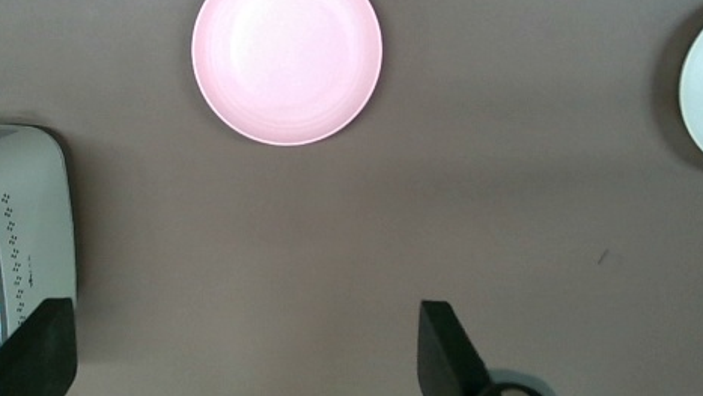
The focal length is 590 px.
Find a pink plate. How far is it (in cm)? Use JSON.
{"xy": [286, 41], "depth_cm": 63.0}
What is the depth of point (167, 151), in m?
0.661
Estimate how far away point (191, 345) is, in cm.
69.6
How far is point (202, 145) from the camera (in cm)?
65.8
